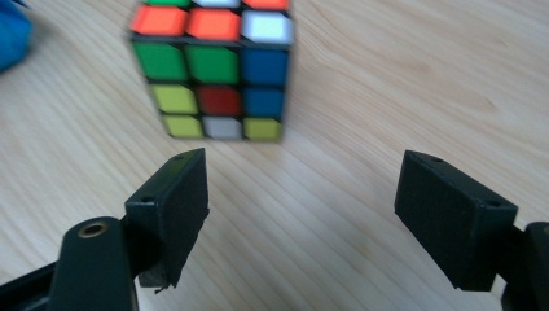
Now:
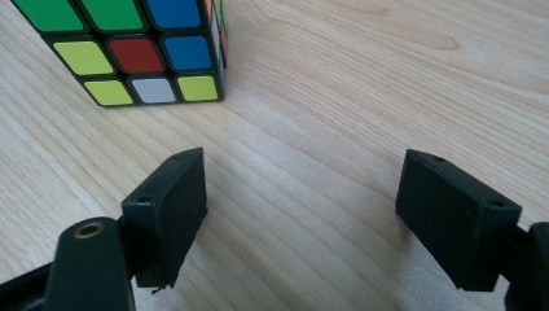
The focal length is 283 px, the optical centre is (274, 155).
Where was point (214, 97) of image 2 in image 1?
[273, 137]
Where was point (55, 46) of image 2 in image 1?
[154, 88]
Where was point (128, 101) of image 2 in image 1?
[197, 135]
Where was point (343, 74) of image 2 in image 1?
[389, 125]
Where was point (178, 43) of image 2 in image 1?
[257, 94]
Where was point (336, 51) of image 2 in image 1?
[382, 102]
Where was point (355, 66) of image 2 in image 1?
[399, 119]
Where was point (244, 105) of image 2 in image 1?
[299, 147]
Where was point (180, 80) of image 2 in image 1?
[249, 123]
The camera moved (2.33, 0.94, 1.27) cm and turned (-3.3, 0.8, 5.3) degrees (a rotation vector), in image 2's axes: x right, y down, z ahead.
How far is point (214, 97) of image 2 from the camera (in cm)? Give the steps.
Same point in image 1: (273, 137)
Lens distortion: small
Without the rotation = (273, 137) rotated by (3.3, -0.8, -5.3) degrees = (267, 121)
Parallax in x = 267 - 214 = 53 px
Pixels from centre = 267 - 274 = -7 px
Depth = (focal length * move right - pixels from centre * move ahead) / parallax = (283 * 2.33 - (-7) * 1.27) / 53 = (659.39 - (-8.89)) / 53 = 668.28 / 53 = 12.6 cm
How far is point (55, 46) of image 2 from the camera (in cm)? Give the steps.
Same point in image 1: (154, 88)
Lens distortion: small
Without the rotation = (154, 88) rotated by (3.3, -0.8, -5.3) degrees = (141, 82)
Parallax in x = 141 - 55 = 86 px
Pixels from centre = 141 - 274 = -133 px
Depth = (focal length * move right - pixels from centre * move ahead) / parallax = (283 * 2.33 - (-133) * 1.27) / 86 = (659.39 - (-168.91)) / 86 = 828.3 / 86 = 9.6 cm
